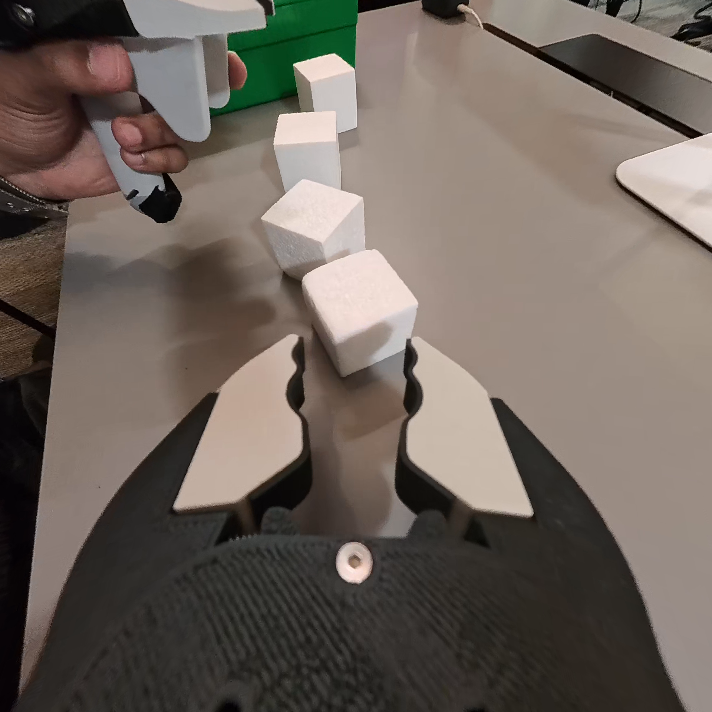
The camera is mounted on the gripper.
Under 0.076 meters from the camera, the tilted cube @ (314, 227)?

nope

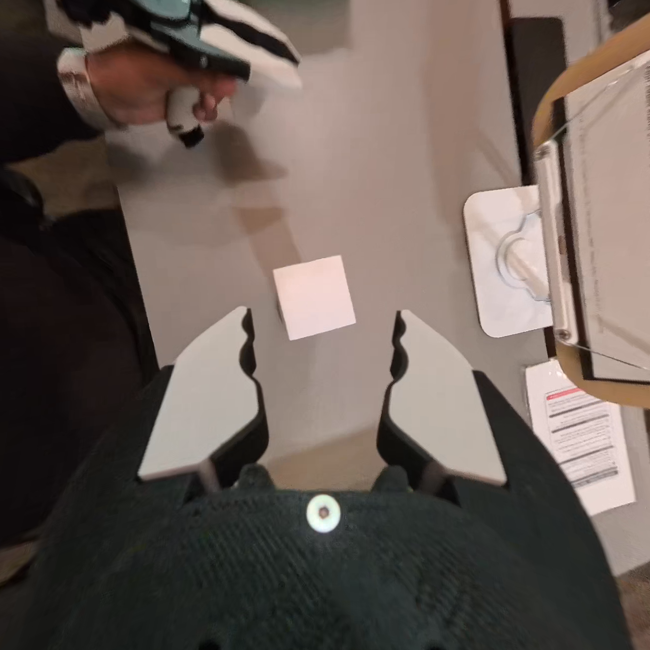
Under 0.1 meters from the camera, the foam tower @ (314, 297)?

nope

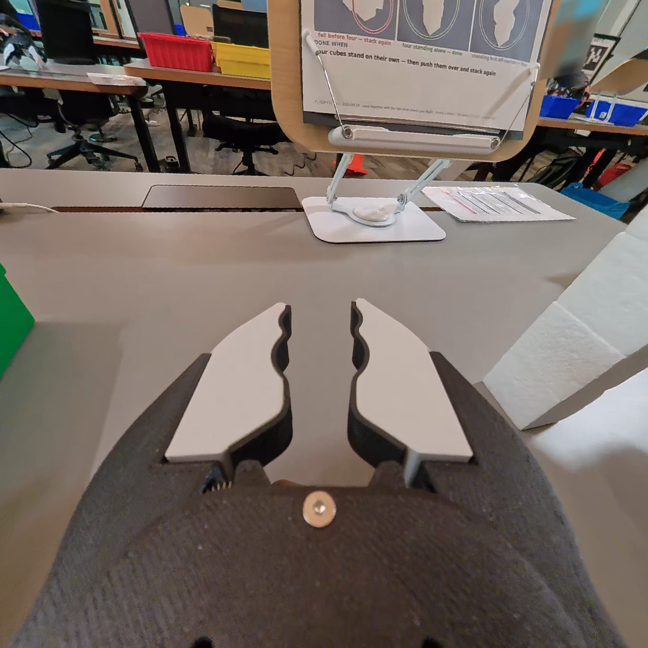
Under 0.6 meters from the camera, the clipboard stand @ (375, 221)?

yep

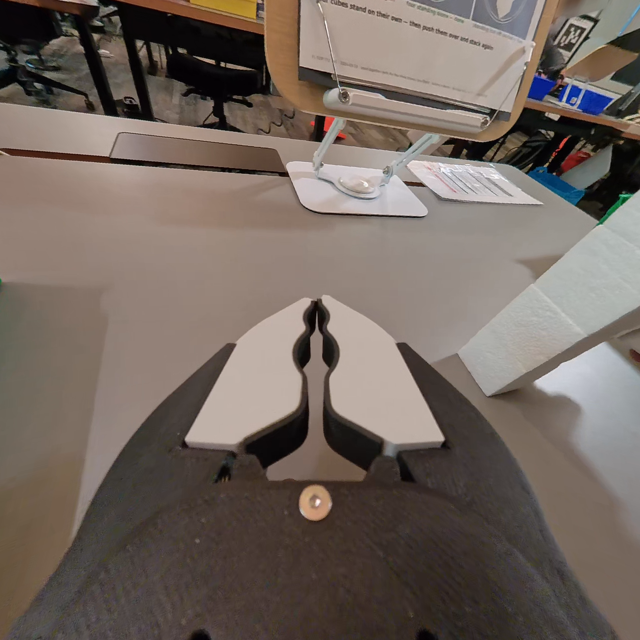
Under 1.2 meters from the camera, the laminated sheet @ (474, 183)?

yep

